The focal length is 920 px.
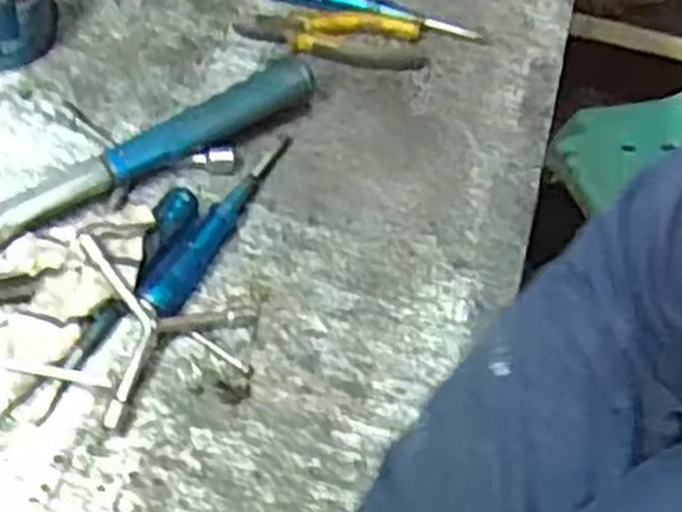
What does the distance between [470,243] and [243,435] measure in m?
0.230

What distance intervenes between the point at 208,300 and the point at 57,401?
0.410 ft

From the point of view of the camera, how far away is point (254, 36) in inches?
30.73

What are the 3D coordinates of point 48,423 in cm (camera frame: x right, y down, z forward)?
(-17.9, 10.2, 53.6)

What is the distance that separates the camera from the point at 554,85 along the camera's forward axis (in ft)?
2.676

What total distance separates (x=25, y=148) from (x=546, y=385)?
435mm

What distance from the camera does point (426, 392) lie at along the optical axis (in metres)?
0.597

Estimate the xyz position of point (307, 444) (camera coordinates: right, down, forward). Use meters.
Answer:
(-0.023, 0.116, 0.558)

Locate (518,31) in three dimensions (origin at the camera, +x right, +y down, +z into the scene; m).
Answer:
(0.147, -0.192, 0.848)

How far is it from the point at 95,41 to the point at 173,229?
23.2 centimetres

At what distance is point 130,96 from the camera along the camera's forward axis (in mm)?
720

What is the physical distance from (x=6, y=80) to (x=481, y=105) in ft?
1.243

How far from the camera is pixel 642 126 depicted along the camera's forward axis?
1.508 m

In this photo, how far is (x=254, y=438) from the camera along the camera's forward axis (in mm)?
555

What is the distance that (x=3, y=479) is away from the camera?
1.670ft

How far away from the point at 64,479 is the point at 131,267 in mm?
143

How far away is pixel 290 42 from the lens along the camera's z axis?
0.779 meters

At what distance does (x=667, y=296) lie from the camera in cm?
37.5
